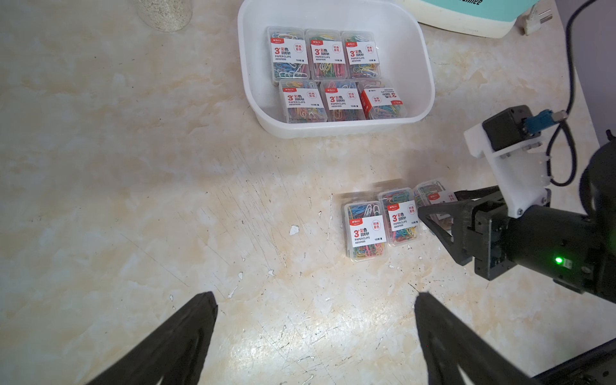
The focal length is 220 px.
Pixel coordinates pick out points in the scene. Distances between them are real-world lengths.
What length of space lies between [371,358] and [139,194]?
1.104 feet

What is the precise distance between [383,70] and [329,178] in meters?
0.188

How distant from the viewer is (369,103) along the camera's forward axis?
0.941ft

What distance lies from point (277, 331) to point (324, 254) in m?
0.101

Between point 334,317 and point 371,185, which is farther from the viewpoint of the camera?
point 371,185

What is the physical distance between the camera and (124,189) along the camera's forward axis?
24.2 centimetres

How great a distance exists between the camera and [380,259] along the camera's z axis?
0.297 metres

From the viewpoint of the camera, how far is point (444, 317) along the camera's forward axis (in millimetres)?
75

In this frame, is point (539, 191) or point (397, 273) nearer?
point (539, 191)

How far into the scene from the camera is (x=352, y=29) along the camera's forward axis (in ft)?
1.020

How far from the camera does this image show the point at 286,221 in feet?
0.906

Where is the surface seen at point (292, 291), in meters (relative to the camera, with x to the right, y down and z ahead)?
(-0.021, 0.121, 0.265)

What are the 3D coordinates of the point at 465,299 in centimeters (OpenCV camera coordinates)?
(22.8, 15.5, 31.5)

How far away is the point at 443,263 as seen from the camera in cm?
31.6

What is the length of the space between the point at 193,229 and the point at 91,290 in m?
0.109

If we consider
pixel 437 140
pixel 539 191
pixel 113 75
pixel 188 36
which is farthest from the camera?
pixel 437 140

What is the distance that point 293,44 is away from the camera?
28.2 centimetres
